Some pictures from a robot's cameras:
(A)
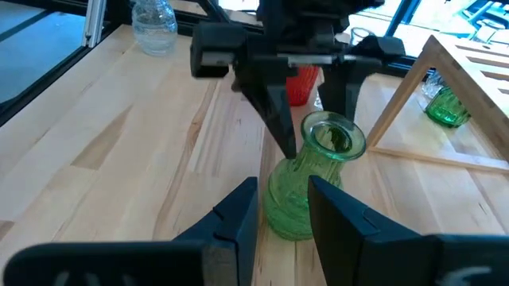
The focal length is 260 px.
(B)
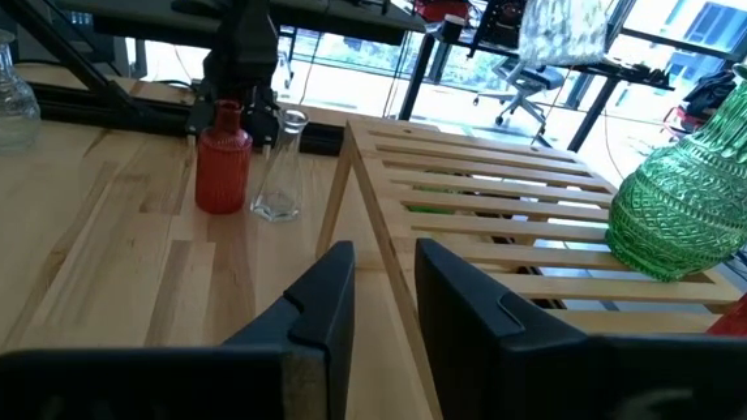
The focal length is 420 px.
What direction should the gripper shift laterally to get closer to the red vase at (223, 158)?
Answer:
Left
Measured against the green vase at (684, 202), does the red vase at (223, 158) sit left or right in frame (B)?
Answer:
Left
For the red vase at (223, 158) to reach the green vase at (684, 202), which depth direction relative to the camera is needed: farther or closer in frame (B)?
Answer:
Closer
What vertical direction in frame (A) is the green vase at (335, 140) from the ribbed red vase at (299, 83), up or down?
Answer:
Down
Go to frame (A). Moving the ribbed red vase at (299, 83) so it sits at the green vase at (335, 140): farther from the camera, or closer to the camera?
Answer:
Closer
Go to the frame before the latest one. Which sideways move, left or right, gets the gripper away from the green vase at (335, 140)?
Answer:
Left
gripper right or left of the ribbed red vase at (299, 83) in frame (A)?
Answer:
Left
